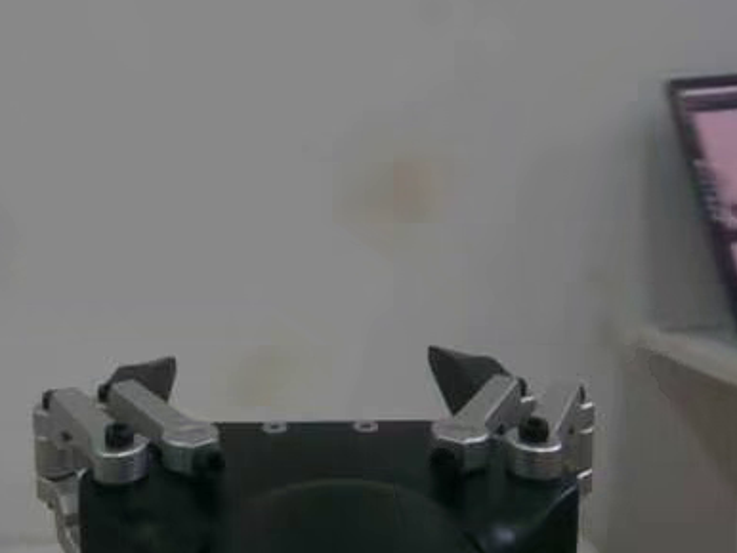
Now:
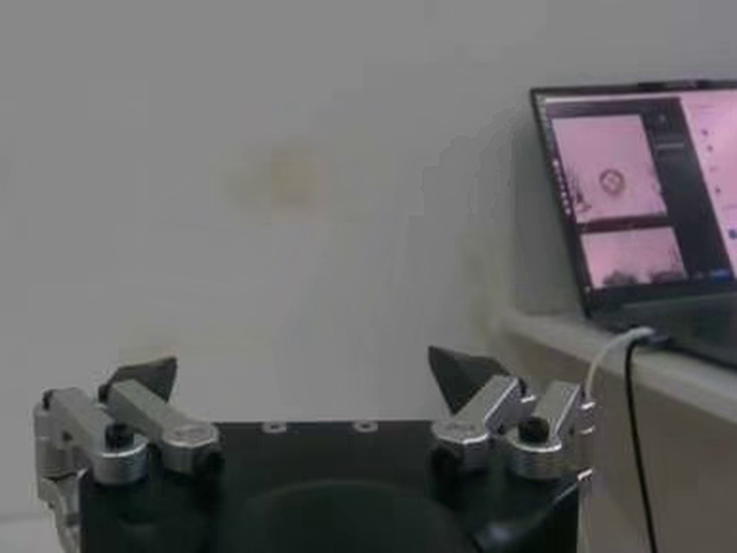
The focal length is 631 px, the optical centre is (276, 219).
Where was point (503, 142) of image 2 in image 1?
[635, 141]
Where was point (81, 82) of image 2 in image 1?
[185, 98]
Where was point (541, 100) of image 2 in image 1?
[680, 92]
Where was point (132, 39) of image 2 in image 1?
[235, 51]
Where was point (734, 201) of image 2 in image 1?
out of view
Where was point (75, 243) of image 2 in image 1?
[182, 259]
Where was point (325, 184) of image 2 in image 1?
[437, 193]
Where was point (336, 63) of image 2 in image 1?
[447, 66]
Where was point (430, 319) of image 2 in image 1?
[557, 339]
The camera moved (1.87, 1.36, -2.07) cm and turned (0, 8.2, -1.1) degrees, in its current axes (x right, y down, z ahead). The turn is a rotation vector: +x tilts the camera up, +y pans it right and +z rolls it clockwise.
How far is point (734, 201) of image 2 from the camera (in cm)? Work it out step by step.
Same point in image 1: out of view, so can't triangulate
Depth by eye ≈ 66.5 cm
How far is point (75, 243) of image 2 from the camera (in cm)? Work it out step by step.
Same point in image 1: (182, 259)
Lens distortion: small
Corrected for the turn = (182, 259) rotated by (0, -8.2, 1.1) degrees = (86, 258)
Parallax in y = 258 − 243 = 15 px
Pixels from centre = 258 − 219 = 39 px
Depth = (focal length × move down − pixels from centre × move ahead) / parallax = (631 × 1.36 − 39 × (-2.07)) / 15 = (858.16 − (-80.73)) / 15 = 938.89 / 15 = 62.6 cm
